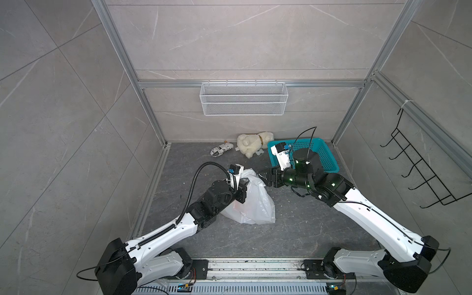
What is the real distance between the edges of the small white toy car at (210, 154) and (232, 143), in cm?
16.5
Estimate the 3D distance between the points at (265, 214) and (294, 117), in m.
0.65
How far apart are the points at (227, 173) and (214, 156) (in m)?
0.53
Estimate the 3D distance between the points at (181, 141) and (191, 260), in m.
0.81
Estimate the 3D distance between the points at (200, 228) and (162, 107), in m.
0.81
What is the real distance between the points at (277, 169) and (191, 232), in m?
0.33
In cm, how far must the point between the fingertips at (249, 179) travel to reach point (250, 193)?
6.5
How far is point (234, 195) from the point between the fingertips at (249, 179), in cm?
12.3
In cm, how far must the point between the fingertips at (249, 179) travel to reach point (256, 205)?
13.7
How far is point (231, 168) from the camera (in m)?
0.63
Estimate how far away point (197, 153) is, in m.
1.17
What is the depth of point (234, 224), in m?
0.87
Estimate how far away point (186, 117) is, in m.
1.12
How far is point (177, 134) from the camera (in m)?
1.24
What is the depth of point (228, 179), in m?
0.63
